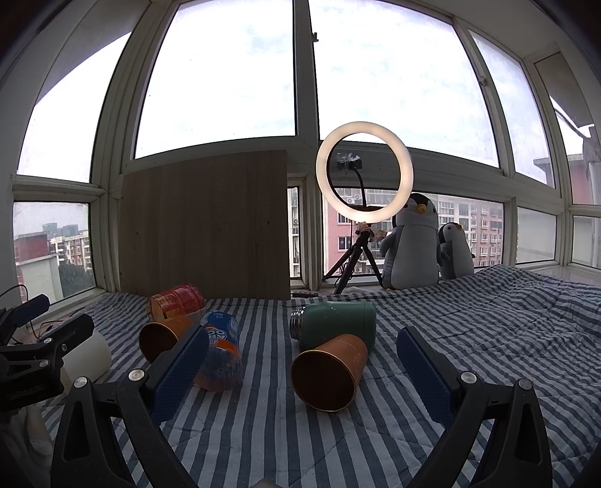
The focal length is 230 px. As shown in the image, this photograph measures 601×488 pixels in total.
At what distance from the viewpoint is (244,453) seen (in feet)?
0.473

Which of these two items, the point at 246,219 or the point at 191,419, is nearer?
the point at 191,419

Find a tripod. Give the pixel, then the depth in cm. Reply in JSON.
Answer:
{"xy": [357, 248], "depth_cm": 59.2}

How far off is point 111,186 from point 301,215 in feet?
2.261

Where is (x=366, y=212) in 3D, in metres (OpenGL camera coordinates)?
(0.160, 0.119, -0.552)

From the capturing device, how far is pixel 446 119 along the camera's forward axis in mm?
657

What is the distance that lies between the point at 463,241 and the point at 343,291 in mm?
438

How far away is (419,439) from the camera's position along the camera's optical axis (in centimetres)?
14.3

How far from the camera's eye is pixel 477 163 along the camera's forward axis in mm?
659

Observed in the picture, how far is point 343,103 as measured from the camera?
2.089 ft

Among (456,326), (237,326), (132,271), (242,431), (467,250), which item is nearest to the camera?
(242,431)

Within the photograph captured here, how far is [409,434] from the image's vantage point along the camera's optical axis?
0.153 metres

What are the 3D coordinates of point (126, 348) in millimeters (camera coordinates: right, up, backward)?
(-302, -151, -291)

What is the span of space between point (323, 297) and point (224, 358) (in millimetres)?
356

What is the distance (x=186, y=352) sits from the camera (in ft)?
0.273

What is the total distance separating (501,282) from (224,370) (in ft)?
2.305

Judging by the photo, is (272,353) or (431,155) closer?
(272,353)

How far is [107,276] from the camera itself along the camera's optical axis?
0.609m

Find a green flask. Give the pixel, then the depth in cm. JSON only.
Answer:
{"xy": [334, 325], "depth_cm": 30.6}
